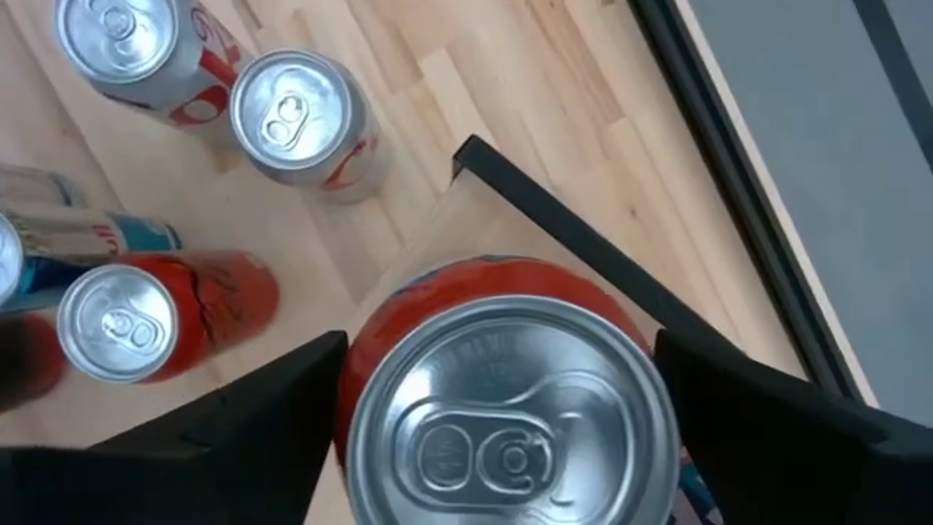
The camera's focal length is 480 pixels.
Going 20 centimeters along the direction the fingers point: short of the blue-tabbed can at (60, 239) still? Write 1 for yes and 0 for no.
0
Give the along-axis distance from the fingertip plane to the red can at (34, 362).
About 16.8 centimeters along the axis.
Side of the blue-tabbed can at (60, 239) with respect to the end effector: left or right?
Left, judging by the image.
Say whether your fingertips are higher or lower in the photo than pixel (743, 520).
In the photo, the fingertips appear higher than pixel (743, 520).
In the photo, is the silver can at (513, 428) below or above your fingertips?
In the photo, the silver can at (513, 428) is below the fingertips.
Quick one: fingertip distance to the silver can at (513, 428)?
3.2 centimeters away.
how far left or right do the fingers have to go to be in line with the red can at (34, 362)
Something like 29.0 centimeters left.
